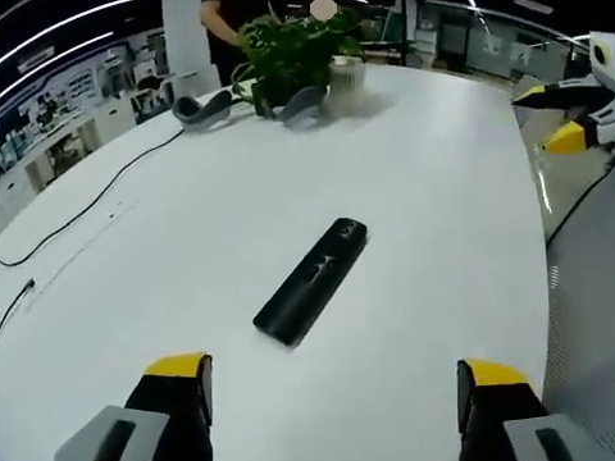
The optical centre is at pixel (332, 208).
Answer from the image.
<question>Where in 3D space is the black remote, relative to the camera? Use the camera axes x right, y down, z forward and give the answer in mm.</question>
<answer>(-40, 72, 206)</answer>
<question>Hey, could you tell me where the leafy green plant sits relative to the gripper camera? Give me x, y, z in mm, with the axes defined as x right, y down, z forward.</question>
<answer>(-106, -382, 507)</answer>
